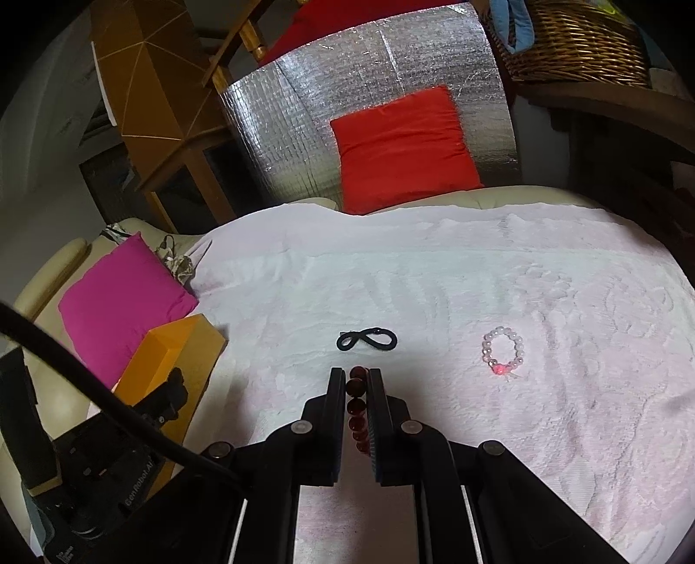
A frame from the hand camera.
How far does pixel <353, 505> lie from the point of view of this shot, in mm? 161 mm
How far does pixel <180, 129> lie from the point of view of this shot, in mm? 664 mm
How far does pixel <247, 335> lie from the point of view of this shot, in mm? 387 mm
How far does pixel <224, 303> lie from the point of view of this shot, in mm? 531 mm
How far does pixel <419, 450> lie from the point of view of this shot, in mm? 66 mm
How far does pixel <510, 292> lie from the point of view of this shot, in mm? 262 mm
